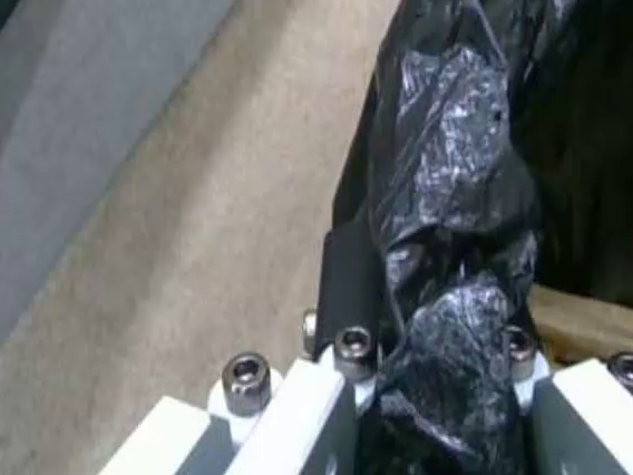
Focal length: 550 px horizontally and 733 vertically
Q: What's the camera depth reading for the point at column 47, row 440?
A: Approximately 451 millimetres
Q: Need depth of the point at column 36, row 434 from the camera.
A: Approximately 455 millimetres
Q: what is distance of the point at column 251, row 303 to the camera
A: Approximately 454 millimetres
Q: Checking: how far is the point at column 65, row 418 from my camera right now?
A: Approximately 454 millimetres
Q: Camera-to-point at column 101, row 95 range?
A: Approximately 460 millimetres
